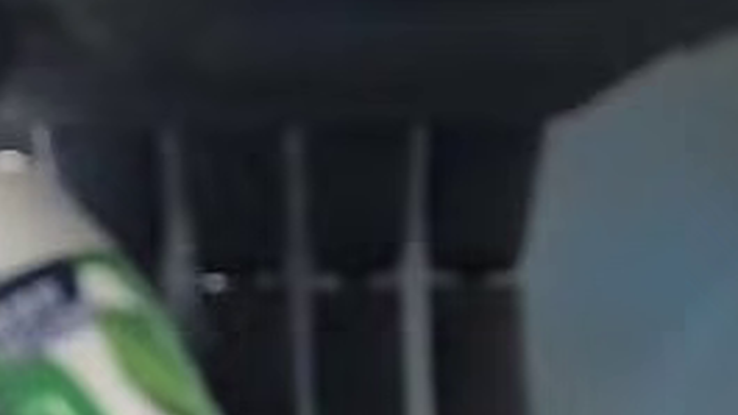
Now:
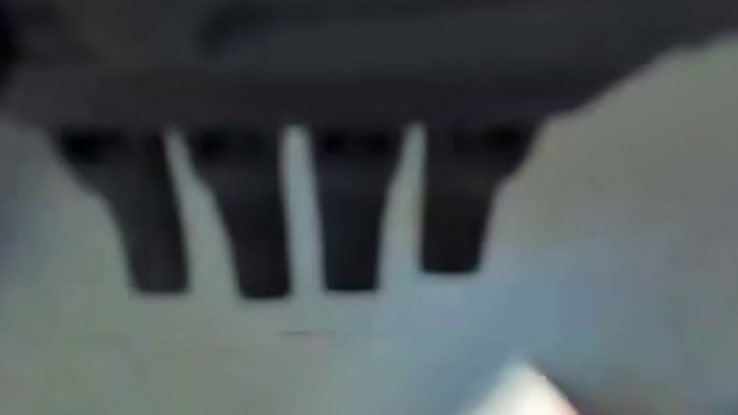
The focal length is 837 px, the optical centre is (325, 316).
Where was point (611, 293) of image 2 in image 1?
out of view
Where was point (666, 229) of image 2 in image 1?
out of view
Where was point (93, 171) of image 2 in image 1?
on the gripper
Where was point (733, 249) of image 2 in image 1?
out of view
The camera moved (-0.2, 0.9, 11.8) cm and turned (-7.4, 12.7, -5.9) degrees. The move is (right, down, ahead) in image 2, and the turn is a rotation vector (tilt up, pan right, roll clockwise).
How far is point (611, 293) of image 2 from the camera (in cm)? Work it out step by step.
Match in image 1: out of view, so can't triangulate
Depth ≈ 31.9 cm
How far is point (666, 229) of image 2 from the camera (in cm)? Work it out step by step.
Match in image 1: out of view, so can't triangulate
Depth ≈ 30.8 cm
